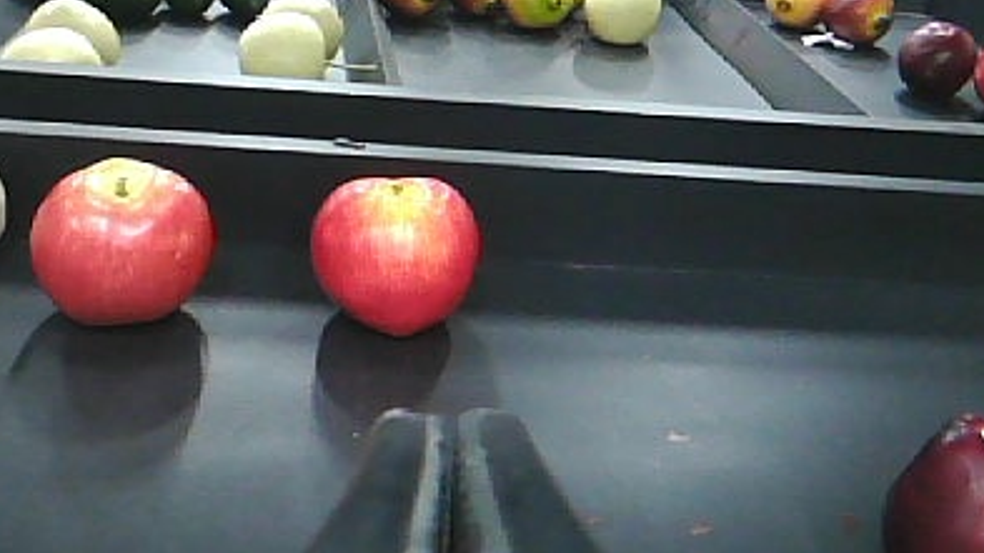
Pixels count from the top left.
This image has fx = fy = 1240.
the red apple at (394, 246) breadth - 97mm.
